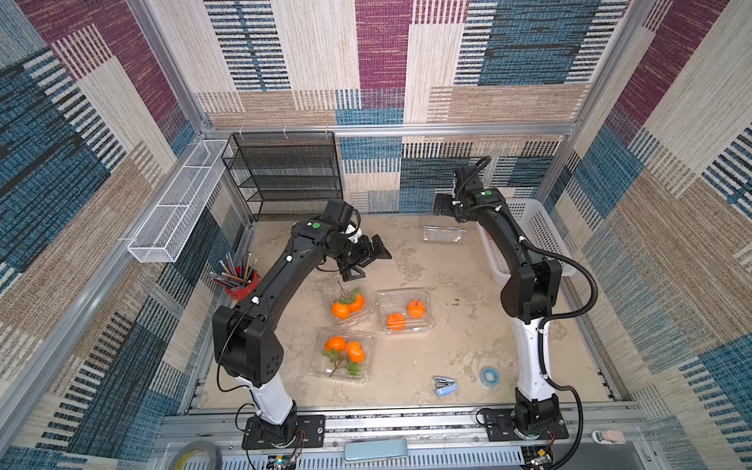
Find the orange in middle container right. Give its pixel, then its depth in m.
(416, 308), 0.913 m
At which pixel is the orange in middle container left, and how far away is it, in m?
(396, 321), 0.888 m
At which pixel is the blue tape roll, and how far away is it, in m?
(489, 377), 0.830 m
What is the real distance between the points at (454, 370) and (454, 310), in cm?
18.9
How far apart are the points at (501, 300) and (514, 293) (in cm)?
6.7
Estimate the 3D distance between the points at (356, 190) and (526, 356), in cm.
81.5
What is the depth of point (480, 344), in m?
0.893
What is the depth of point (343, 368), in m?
0.822
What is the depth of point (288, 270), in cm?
52.5
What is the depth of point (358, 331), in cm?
92.1
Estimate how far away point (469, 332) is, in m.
0.916
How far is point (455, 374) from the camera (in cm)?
83.9
